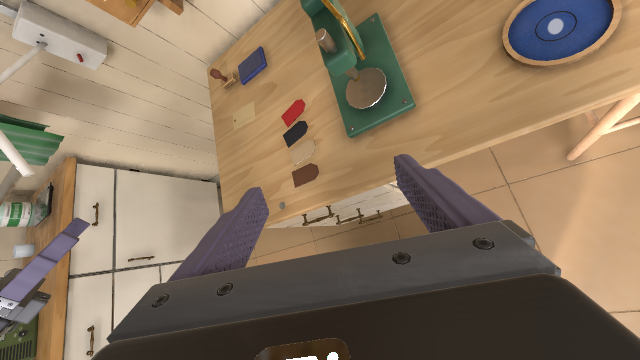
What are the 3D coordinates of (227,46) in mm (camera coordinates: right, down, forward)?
(-308, -444, 820)

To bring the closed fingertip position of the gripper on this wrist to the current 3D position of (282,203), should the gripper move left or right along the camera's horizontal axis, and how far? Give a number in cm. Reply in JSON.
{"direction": "left", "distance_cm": 9.6}

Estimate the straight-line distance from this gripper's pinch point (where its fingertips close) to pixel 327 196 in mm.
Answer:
346

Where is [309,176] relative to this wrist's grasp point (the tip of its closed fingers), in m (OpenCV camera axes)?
(-0.030, -0.013, 0.371)

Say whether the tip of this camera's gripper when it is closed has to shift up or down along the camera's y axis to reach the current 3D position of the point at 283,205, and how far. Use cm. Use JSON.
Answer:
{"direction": "down", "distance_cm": 5.6}

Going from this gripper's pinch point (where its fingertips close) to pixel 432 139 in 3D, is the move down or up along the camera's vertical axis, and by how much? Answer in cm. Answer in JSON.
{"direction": "up", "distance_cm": 7.6}

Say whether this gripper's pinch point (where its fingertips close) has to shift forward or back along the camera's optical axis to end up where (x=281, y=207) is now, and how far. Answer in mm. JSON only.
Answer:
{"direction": "forward", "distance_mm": 405}

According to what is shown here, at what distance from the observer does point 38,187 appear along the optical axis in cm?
137.0

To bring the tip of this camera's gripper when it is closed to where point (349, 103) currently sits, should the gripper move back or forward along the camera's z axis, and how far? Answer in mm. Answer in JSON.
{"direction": "forward", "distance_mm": 305}

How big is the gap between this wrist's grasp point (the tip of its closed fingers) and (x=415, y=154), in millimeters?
311

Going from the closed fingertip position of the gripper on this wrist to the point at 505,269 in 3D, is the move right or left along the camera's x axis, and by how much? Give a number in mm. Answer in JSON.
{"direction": "right", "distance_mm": 35}

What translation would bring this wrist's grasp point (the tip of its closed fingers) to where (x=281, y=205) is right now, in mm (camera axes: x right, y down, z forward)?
(-98, 56, 402)

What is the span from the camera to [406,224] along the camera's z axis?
3.809 ft

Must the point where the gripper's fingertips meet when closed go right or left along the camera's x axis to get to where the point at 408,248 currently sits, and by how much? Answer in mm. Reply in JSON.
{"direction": "right", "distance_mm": 18}

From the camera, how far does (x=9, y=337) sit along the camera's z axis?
94.2cm

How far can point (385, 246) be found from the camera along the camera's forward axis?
0.233 ft

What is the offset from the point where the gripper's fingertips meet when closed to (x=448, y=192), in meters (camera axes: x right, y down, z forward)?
(0.051, 0.001, -0.075)
